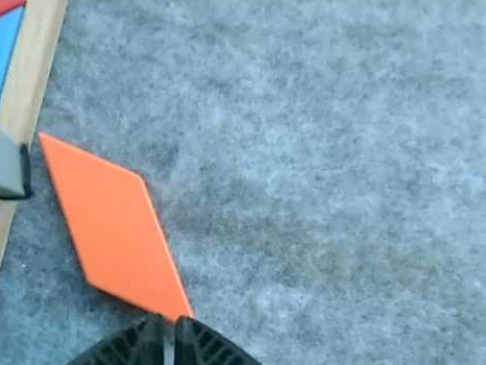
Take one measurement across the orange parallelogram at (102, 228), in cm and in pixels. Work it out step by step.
Physical span ≈ 2.5 cm
Opposite edges: (72, 240), (155, 210)
Span in pixels = √((155 − 72)² + (240 − 210)²) = 88 px
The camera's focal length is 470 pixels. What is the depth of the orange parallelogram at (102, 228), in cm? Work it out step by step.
Distance = focal length × physical span ÷ span in pixels = 470 × 2.5 ÷ 88 = 13.4 cm
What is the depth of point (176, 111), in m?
0.15
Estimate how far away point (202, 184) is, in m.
0.15
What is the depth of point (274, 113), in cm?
15.9
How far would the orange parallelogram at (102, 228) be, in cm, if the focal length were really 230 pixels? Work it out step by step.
Distance = focal length × physical span ÷ span in pixels = 230 × 2.5 ÷ 88 = 6.5 cm
